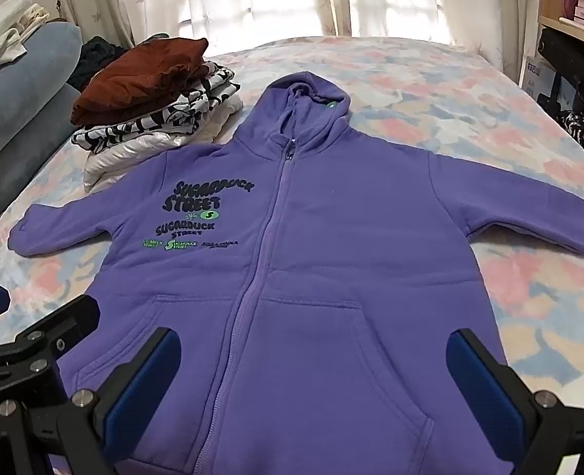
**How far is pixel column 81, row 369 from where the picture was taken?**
26.5 centimeters

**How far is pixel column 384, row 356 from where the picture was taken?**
25.5 centimeters

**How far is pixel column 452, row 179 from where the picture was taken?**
42.3 centimeters

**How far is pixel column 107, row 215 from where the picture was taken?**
47.6 centimeters

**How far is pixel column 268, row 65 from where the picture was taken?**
94.1 centimeters

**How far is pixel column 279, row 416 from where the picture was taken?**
22.3 centimeters

